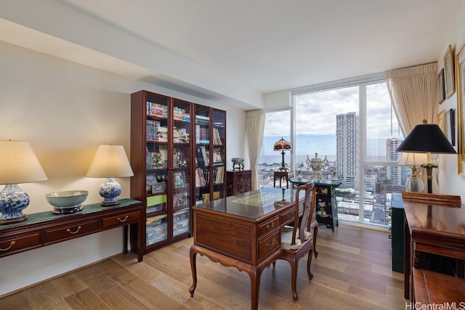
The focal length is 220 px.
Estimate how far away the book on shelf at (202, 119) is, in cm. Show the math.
Edges: (195, 118), (209, 119)
Actual size ≈ 23.4 cm
Size in pixels = sqrt((209 - 195)^2 + (119 - 118)^2) = 14 px
Distance from the camera = focal length * actual size / size in pixels = 220 * 23.4 / 14 = 367.7 cm
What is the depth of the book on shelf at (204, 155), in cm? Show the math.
Edges: (200, 146), (208, 165)
Actual size ≈ 35.8 cm
Size in pixels = sqrt((208 - 200)^2 + (165 - 146)^2) = 21 px
Distance from the camera = focal length * actual size / size in pixels = 220 * 35.8 / 21 = 375.0 cm
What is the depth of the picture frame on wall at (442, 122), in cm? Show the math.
Edges: (444, 110), (445, 134)
Actual size ≈ 30.6 cm
Size in pixels = sqrt((445 - 444)^2 + (134 - 110)^2) = 24 px
Distance from the camera = focal length * actual size / size in pixels = 220 * 30.6 / 24 = 280.5 cm
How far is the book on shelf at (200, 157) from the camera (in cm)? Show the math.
Edges: (198, 147), (201, 165)
Actual size ≈ 31.7 cm
Size in pixels = sqrt((201 - 198)^2 + (165 - 147)^2) = 18 px
Distance from the camera = focal length * actual size / size in pixels = 220 * 31.7 / 18 = 387.4 cm
